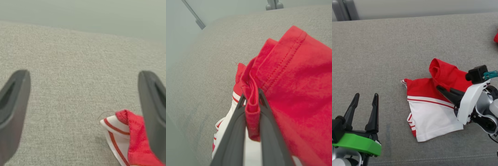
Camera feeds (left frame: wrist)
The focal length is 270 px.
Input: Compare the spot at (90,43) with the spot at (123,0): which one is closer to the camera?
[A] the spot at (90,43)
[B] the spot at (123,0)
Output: A
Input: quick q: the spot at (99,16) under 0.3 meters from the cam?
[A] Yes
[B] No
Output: B
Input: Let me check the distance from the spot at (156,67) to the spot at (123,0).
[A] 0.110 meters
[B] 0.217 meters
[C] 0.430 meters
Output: C
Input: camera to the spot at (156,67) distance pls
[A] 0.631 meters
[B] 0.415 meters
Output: B
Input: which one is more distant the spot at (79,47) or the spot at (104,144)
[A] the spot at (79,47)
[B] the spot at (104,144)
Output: A
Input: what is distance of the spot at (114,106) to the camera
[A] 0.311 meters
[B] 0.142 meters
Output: A
